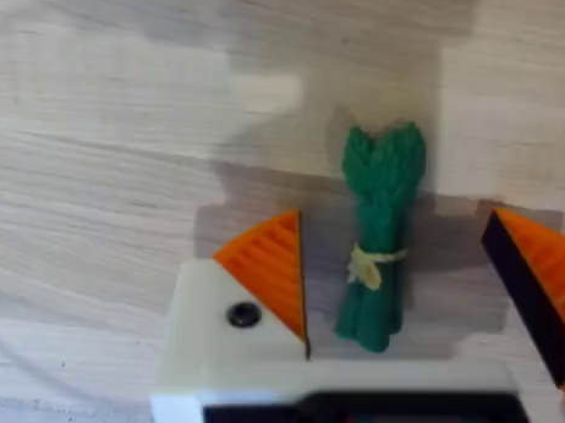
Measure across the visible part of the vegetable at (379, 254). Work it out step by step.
True span ≈ 9.7 cm
Edge pixels: (375, 352), (385, 130)
Span in the image = √((385 − 375)² + (352 − 130)²) = 222 px
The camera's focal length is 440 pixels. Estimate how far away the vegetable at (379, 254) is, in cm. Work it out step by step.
Distance = focal length × true span ÷ span in the image = 440 × 9.7 ÷ 222 = 19.2 cm
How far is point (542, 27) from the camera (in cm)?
18.3
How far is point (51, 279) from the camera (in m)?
0.209
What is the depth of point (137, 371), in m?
0.224
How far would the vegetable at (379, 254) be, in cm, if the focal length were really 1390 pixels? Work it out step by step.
Distance = focal length × true span ÷ span in the image = 1390 × 9.7 ÷ 222 = 60.7 cm
